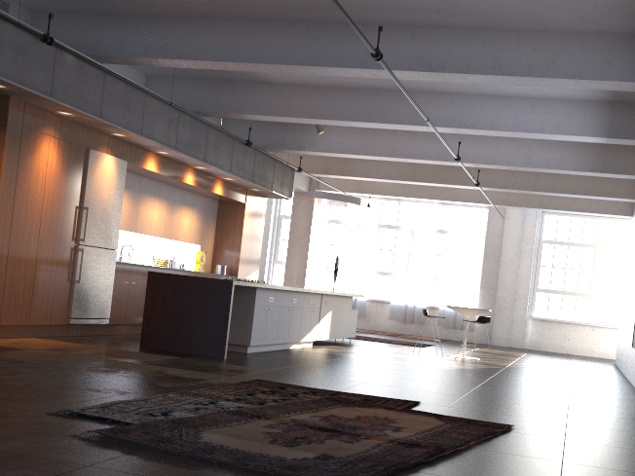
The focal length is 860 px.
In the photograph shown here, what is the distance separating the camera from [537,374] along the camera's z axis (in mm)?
13648

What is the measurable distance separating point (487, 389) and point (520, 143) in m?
6.07

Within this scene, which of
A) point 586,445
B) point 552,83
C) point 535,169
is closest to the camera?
point 586,445

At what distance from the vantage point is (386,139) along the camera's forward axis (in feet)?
51.2

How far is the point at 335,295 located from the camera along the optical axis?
1537cm

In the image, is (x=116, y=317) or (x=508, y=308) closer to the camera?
(x=116, y=317)

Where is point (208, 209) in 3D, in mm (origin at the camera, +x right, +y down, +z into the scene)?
(-2017, -516, 16352)

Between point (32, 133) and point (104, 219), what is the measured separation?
181cm

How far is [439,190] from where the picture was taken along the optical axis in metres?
21.0

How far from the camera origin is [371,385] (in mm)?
9181

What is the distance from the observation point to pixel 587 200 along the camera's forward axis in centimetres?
1998

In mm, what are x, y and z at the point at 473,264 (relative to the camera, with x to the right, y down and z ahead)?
(4263, 714, 23306)

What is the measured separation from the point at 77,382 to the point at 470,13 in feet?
17.4

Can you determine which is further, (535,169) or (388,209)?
(388,209)

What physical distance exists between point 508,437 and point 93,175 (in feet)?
23.2

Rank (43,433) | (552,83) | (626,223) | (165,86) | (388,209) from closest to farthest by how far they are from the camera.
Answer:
(43,433)
(552,83)
(165,86)
(626,223)
(388,209)

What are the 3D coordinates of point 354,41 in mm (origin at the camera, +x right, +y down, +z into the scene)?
(424, -2190, 9796)

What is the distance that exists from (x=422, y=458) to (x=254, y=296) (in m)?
6.79

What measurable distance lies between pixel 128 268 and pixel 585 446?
7917 mm

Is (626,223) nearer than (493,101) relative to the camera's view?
No

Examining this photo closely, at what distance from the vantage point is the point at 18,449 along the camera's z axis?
4.38 metres

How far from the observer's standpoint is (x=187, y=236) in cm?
1559

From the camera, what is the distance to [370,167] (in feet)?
61.2
